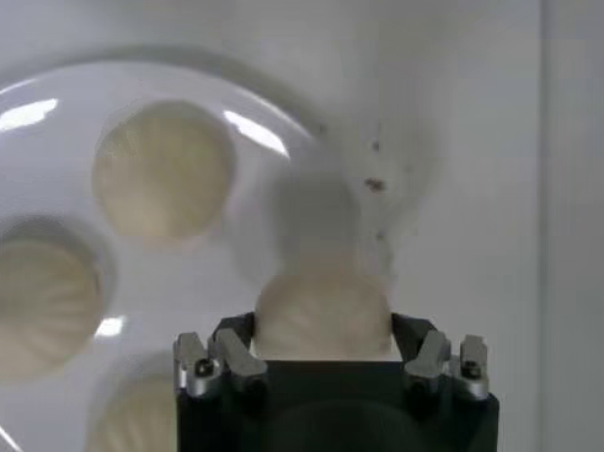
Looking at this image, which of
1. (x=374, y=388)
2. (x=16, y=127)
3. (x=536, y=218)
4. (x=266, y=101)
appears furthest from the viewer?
(x=536, y=218)

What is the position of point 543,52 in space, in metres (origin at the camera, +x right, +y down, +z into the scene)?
(0.204, -0.147, 0.337)

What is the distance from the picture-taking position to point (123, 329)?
280mm

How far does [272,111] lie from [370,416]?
0.234m

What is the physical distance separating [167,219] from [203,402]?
0.172 metres

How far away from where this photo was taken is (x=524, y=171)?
14.20 inches

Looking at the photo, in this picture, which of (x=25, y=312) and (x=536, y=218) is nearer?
(x=25, y=312)

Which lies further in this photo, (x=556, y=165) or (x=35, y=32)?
(x=556, y=165)

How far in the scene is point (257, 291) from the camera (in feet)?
0.990

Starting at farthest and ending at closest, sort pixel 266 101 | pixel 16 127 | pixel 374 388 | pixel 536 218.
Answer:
pixel 536 218, pixel 266 101, pixel 16 127, pixel 374 388

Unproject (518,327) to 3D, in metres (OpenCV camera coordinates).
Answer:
(0.194, 0.091, 0.357)

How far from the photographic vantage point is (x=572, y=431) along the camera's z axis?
0.327m

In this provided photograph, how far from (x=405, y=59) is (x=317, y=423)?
29.9cm

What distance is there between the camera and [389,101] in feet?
1.084

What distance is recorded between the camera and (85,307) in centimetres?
27.4

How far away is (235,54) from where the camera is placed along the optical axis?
0.986 feet

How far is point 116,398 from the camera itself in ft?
0.911

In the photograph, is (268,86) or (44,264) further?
(268,86)

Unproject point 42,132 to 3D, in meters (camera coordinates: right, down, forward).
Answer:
(-0.167, -0.060, 0.259)

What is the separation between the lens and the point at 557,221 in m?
0.324

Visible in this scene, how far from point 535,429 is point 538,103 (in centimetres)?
29.0

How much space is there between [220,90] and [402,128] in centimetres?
14.9

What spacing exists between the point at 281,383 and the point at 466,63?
1.046 feet
